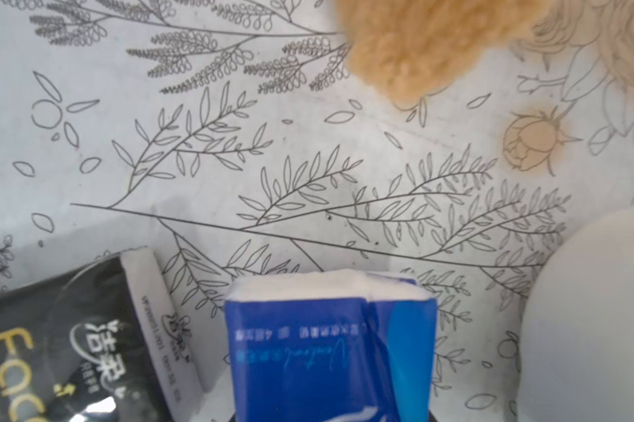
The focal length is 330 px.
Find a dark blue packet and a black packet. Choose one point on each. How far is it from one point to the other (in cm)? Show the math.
Dark blue packet: pixel (328, 360), depth ≈ 6.4 cm
Black packet: pixel (19, 376), depth ≈ 7.5 cm
Difference across the image ≈ 7.1 cm
Depth difference = 7.5 - 6.4 = 1.1 cm
Straight-line distance = sqrt(difference across the image^2 + depth difference^2) = sqrt(7.1^2 + 1.1^2) = 7.2 cm
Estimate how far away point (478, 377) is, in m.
0.11
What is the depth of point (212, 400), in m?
0.10
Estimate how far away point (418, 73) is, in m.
0.09
